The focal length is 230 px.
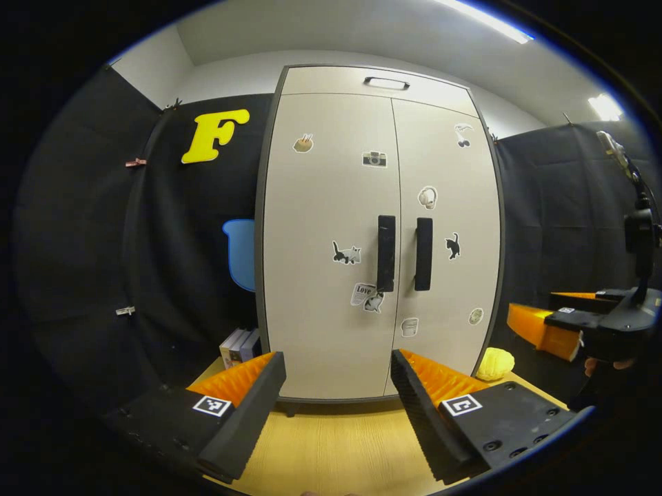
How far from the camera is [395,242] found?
0.362 metres

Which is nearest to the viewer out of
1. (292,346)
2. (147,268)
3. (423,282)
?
(423,282)

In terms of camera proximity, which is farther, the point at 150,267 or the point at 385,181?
the point at 150,267

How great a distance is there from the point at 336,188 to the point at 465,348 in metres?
0.504

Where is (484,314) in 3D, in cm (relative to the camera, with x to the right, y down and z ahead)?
(35.6, 17.6, 40.1)

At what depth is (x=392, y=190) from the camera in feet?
1.295

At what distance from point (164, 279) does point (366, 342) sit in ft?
2.748

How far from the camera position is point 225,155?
0.750 meters

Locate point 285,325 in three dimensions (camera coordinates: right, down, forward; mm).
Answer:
(-91, 172, 402)

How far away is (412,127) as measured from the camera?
0.392 metres

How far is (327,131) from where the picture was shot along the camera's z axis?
0.389 meters

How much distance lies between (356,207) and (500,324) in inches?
39.34

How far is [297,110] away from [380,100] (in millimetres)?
193

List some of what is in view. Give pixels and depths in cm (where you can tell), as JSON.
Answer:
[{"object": "wooden floor", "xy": [338, 448]}, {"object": "beige double-door shoe cabinet", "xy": [325, 207], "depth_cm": 39.2}]

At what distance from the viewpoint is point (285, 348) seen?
15.97 inches

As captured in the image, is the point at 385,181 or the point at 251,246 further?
the point at 251,246

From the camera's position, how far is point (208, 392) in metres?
0.078

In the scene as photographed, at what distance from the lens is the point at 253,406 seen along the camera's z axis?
7.7cm
